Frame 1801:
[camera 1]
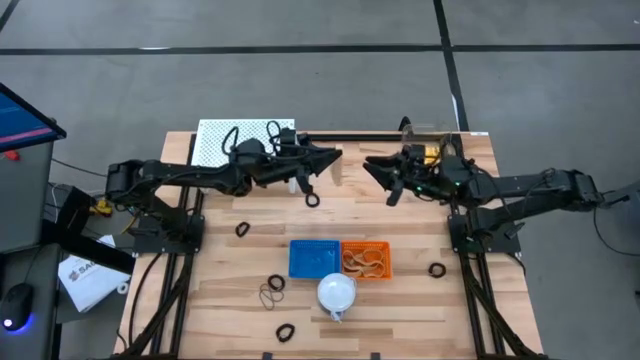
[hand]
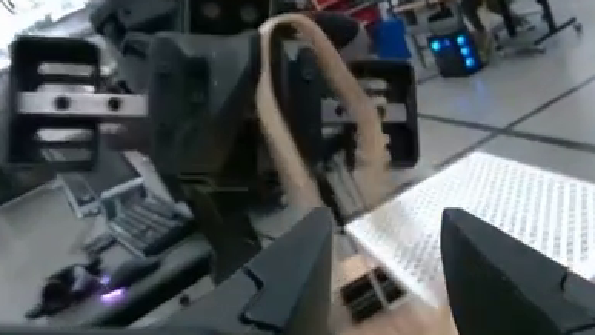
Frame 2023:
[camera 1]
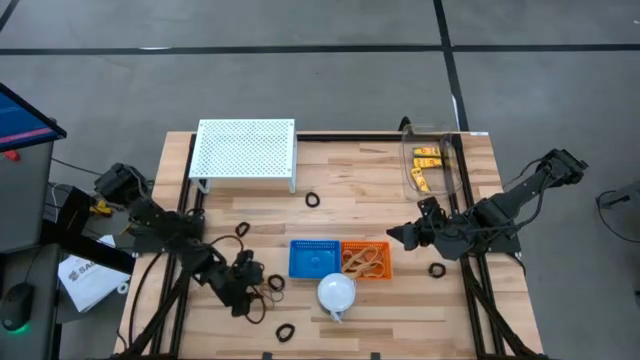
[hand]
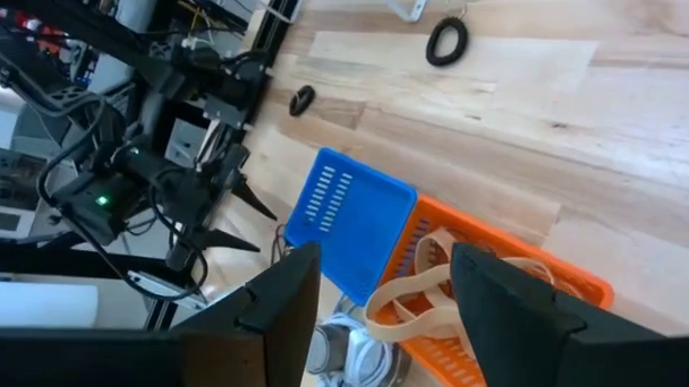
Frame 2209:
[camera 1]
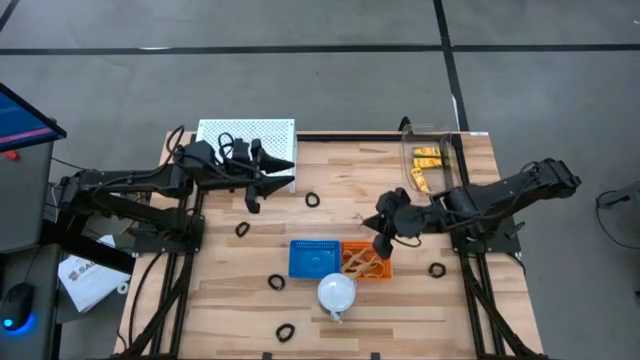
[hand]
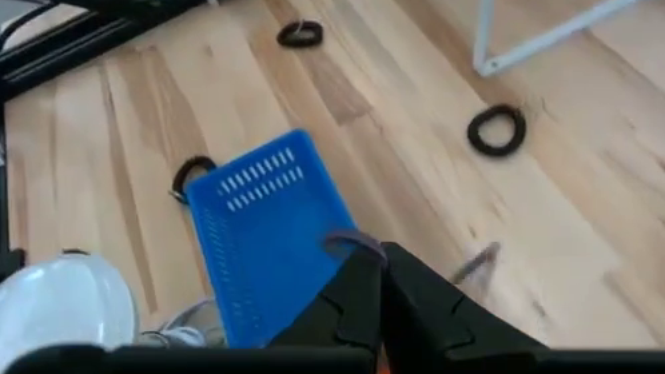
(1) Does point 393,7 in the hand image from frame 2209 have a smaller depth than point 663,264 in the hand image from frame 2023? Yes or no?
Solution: no
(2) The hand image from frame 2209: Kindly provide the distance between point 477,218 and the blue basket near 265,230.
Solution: 0.2 metres
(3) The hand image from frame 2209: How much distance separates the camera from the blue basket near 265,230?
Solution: 0.4 metres
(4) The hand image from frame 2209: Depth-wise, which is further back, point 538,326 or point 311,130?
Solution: point 311,130
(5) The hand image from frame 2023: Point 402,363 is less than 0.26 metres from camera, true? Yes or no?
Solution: no
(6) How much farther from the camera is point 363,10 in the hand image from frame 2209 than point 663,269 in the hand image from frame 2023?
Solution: 0.3 metres
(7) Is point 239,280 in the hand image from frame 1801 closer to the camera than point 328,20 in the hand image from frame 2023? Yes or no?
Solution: yes
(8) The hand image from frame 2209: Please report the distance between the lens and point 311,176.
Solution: 0.4 metres
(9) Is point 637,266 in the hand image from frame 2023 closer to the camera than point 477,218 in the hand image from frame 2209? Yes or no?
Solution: yes
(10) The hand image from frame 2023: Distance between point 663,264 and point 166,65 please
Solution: 0.6 metres
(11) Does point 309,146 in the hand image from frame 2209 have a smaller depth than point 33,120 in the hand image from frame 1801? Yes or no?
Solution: no
